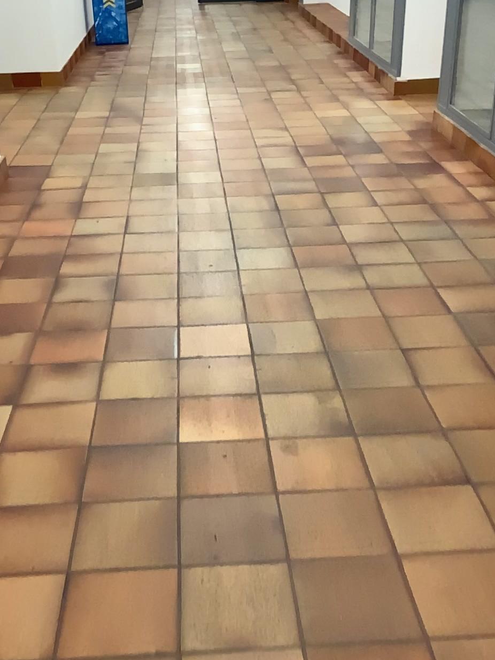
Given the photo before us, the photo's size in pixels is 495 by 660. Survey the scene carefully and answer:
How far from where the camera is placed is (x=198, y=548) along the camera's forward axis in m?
1.98

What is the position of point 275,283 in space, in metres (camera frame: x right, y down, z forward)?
(0.11, -0.18, 3.38)

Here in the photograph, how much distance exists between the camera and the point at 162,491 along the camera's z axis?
2179 millimetres

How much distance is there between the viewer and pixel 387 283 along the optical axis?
3373mm

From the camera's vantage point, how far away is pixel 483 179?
4.63m

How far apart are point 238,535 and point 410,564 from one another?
403mm

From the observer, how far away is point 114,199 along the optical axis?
4367mm

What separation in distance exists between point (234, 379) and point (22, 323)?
89 centimetres

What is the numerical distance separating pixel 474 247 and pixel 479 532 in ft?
6.40

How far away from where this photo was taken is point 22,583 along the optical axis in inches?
73.2

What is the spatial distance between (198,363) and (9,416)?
2.07 feet

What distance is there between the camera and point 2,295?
10.9ft

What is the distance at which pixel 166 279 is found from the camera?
344 centimetres

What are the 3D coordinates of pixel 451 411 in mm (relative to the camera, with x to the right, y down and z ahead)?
(594, 239, 2504)

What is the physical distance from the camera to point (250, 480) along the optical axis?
87.6 inches

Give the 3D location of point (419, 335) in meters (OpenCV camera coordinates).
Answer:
(0.59, 0.02, 2.95)
